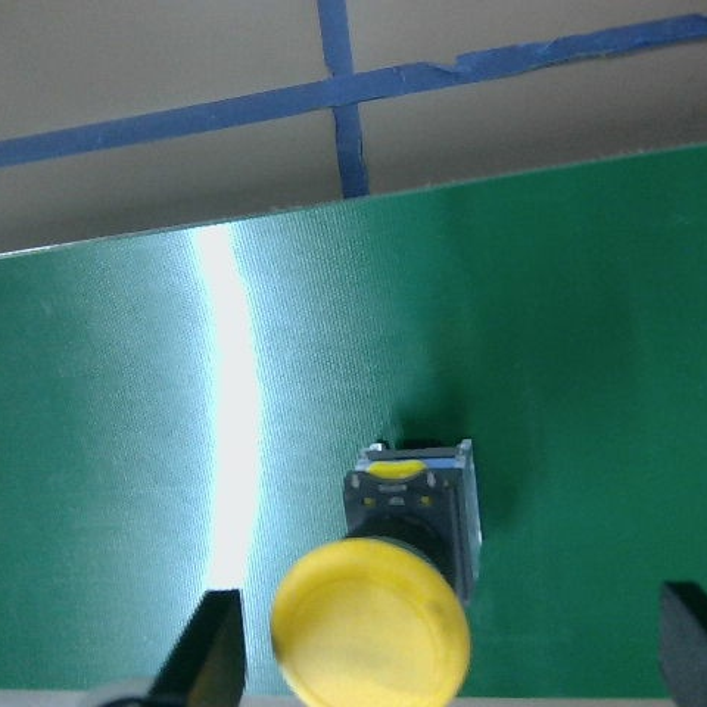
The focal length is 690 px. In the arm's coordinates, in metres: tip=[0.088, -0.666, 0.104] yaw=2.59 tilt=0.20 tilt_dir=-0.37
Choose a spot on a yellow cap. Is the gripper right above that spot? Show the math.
Yellow cap: pixel (371, 626)
Where the gripper would land: (446, 600)
Gap right in the image: about -0.011 m
Gap up in the image: about 0.007 m (measured parallel to the ground, though from here the point appears below the landing spot)
Image right, in the arm's axes = (cos(yaw), sin(yaw)) = (cos(2.59), sin(2.59)) = (-0.852, 0.524)
Image up, in the arm's axes = (-sin(yaw), cos(yaw)) = (-0.524, -0.852)
Move = gap right * image right + gap up * image up = -0.011 * (-0.852, 0.524) + 0.007 * (-0.524, -0.852) = (0.006, -0.012) m
New position = tip + move = (0.088, -0.666) + (0.006, -0.012) = (0.094, -0.678) m
Length of the move = sqrt(0.006^2 + (-0.012)^2) = 0.013 m
Lined up (within 0.02 m)? 0.013 < 0.02, so yes
